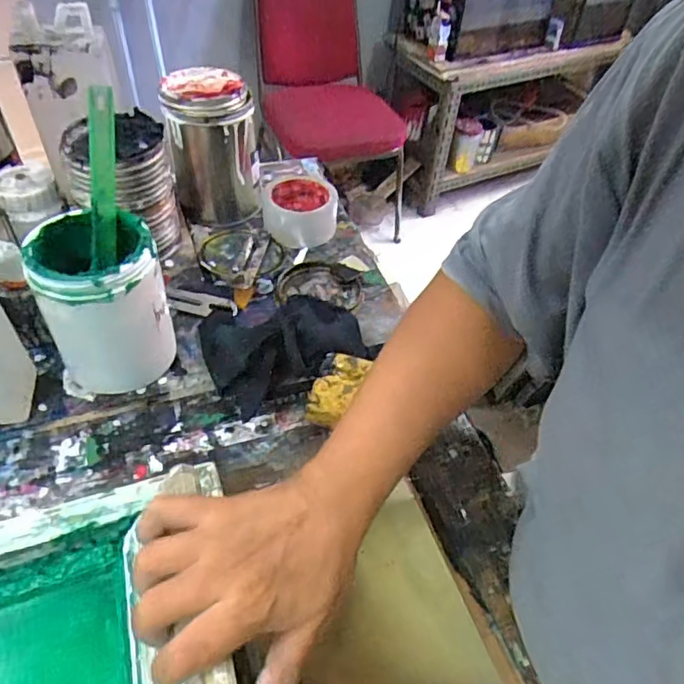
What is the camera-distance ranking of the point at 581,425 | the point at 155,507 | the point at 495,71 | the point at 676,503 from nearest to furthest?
the point at 676,503
the point at 581,425
the point at 155,507
the point at 495,71

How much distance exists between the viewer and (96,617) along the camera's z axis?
0.390 metres

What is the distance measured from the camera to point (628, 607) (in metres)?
0.277

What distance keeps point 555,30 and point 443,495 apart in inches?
82.42

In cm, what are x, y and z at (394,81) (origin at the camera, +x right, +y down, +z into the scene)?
(20.6, -102.1, 217.4)

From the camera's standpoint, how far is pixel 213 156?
0.663 meters

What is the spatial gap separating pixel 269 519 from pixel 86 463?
0.233 metres

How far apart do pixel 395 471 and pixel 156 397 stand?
26.4cm

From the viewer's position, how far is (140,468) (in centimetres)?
48.3

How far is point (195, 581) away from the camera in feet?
0.977

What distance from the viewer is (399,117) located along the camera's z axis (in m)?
2.237

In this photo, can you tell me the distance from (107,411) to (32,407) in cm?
6.3

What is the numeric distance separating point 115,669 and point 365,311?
41.0 cm

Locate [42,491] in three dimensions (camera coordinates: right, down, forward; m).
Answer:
(-0.251, 0.125, 0.465)

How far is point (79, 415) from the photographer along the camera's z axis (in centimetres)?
50.7

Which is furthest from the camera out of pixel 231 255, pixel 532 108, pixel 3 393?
pixel 532 108

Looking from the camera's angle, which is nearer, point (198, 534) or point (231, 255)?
point (198, 534)

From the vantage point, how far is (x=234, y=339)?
1.840 feet

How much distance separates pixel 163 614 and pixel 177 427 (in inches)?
9.34

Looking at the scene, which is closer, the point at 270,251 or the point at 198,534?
the point at 198,534

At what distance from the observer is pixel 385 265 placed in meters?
2.170

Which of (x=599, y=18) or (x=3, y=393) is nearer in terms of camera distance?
(x=3, y=393)

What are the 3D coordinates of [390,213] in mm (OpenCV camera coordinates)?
(188, -499, 2155)
